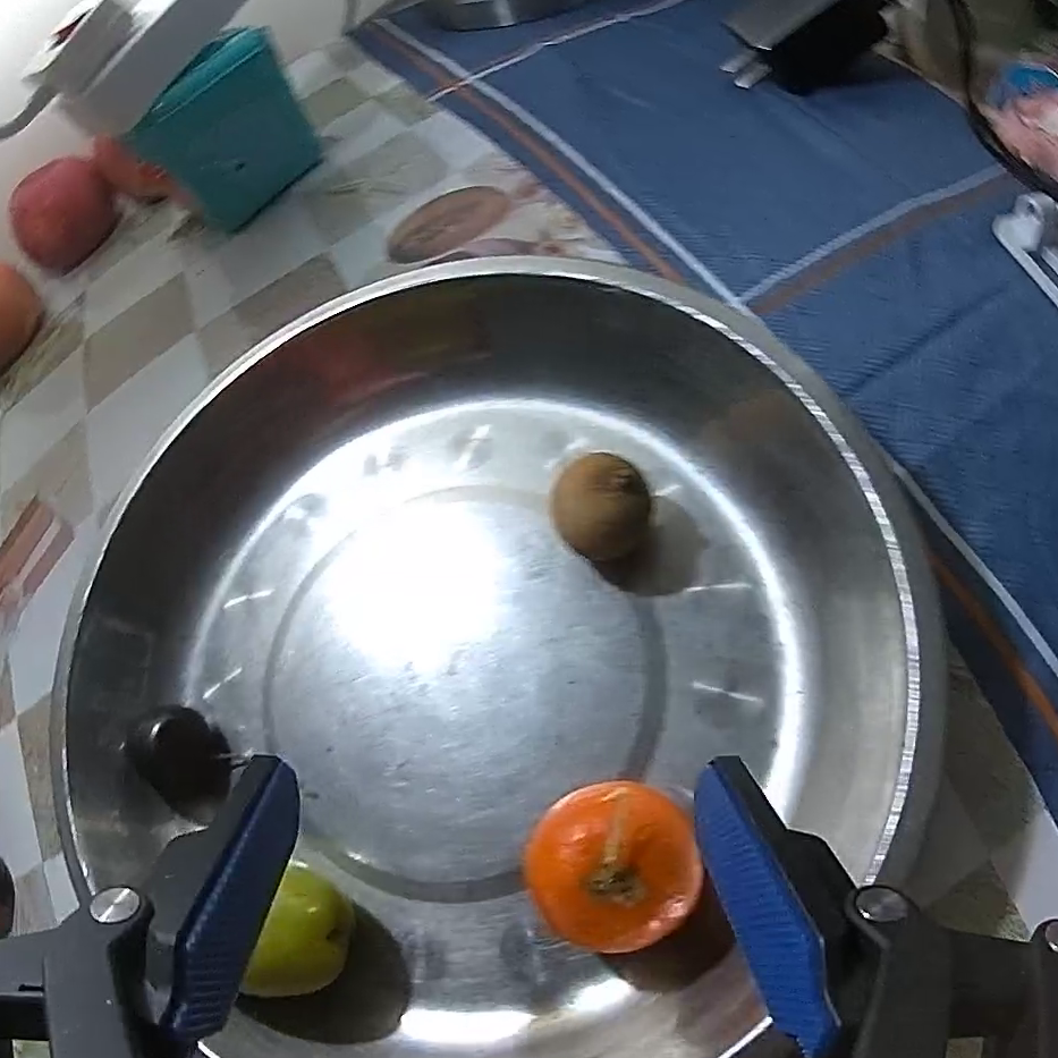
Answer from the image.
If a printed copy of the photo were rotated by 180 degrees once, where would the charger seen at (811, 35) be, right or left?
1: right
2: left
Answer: 2
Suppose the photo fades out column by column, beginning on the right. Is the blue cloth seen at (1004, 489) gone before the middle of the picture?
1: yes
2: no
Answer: 1
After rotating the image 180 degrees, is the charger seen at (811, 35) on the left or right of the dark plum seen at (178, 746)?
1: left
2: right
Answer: 1
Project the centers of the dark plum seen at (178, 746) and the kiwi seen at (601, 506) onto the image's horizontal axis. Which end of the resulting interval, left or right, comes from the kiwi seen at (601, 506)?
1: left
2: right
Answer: 2
